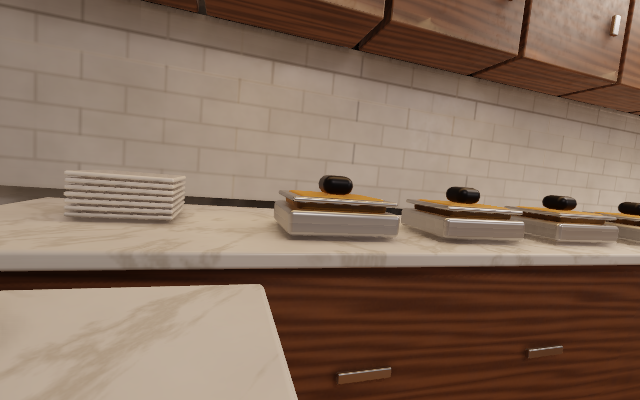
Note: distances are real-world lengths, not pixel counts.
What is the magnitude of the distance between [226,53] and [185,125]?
1.216 ft

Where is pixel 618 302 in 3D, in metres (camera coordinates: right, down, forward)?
(1.115, 0.383, 1.116)

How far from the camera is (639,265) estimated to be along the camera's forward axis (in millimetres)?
1130

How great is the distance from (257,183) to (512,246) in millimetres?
1063

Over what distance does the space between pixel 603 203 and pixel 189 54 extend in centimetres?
286.3

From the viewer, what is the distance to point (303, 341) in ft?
2.470

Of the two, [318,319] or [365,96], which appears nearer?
[318,319]

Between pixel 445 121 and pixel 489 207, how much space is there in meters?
0.844

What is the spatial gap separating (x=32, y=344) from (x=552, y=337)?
1.349 metres

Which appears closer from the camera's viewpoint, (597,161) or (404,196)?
(404,196)

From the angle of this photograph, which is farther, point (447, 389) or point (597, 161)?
point (597, 161)

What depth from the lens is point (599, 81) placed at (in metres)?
1.634

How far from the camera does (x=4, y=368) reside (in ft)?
0.832

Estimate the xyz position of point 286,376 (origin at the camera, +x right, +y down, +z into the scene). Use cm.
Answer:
(-3.1, 16.3, 27.6)

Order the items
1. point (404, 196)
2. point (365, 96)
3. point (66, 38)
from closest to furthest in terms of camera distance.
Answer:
point (66, 38) → point (365, 96) → point (404, 196)

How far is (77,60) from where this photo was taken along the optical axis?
3.866ft

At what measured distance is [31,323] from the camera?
323 mm

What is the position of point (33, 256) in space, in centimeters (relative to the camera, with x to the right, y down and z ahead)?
(-50.6, 10.0, 52.7)

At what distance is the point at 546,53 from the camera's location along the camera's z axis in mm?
1467

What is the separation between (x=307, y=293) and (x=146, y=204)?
1.672 ft

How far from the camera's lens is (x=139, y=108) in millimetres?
1258

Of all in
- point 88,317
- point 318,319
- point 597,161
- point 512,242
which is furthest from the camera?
point 597,161

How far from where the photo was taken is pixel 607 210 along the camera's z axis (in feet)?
7.244
